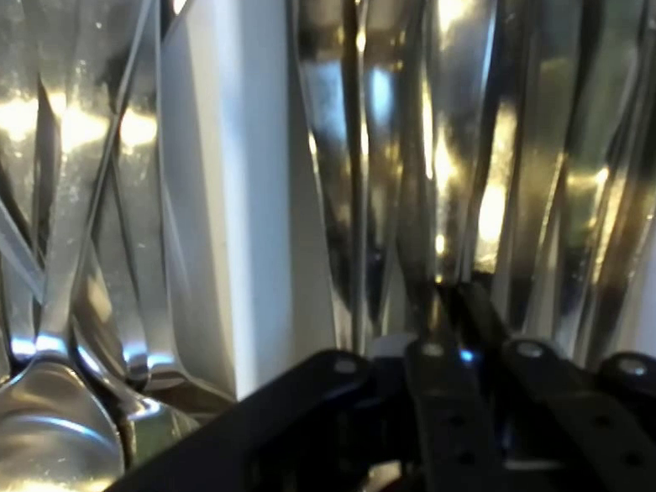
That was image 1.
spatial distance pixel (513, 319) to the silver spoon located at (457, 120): 6 cm
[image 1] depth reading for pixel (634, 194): 17 cm
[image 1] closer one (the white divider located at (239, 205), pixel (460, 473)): pixel (460, 473)
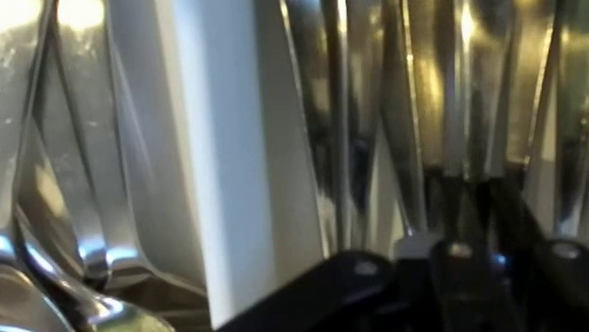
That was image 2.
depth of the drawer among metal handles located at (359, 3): 16 cm
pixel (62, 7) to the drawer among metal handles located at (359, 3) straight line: 7 cm
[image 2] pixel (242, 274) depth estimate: 16 cm
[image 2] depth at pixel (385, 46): 16 cm
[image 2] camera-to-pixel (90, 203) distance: 18 cm
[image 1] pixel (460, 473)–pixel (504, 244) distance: 10 cm
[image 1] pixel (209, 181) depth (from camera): 18 cm
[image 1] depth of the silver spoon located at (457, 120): 16 cm
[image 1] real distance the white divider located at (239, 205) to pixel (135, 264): 5 cm
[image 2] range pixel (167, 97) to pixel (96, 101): 2 cm
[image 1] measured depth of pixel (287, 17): 16 cm
